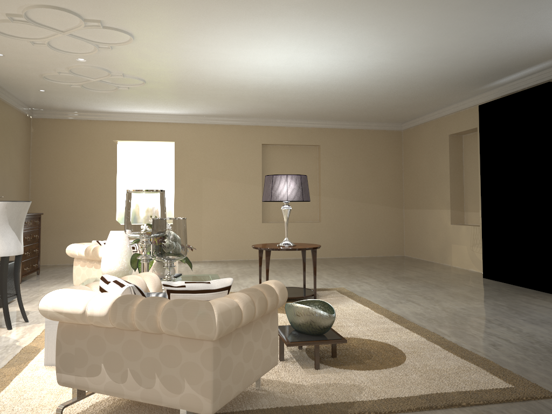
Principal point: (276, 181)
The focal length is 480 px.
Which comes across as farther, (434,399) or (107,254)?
(107,254)

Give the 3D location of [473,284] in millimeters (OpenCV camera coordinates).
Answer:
(2214, 1163, 5364)

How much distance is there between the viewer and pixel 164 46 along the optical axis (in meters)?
4.41

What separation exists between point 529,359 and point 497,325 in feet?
2.64

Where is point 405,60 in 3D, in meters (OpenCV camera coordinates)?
(1.32, -1.23, 4.86)

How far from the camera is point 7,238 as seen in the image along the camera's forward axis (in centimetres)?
352

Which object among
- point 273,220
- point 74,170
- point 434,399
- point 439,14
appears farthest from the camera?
point 273,220

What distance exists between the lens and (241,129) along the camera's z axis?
26.3 feet

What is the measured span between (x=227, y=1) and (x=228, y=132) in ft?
14.9

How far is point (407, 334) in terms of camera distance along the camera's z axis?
10.7 feet

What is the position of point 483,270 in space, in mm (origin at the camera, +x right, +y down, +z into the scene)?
(2546, 1092, 5863)

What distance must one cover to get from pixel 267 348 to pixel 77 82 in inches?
185

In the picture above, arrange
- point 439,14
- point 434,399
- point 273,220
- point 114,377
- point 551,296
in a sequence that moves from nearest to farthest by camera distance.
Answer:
point 114,377 < point 434,399 < point 439,14 < point 551,296 < point 273,220

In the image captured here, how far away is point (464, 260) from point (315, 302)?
457 cm

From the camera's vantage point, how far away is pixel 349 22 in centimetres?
385

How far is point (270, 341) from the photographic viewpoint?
2.11 metres

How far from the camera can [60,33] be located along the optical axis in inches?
159

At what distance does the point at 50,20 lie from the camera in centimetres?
381

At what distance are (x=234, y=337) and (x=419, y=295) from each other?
336cm

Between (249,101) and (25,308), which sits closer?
(25,308)

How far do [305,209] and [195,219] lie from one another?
1.91 metres

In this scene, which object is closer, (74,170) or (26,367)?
(26,367)

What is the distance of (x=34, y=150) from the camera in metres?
7.35
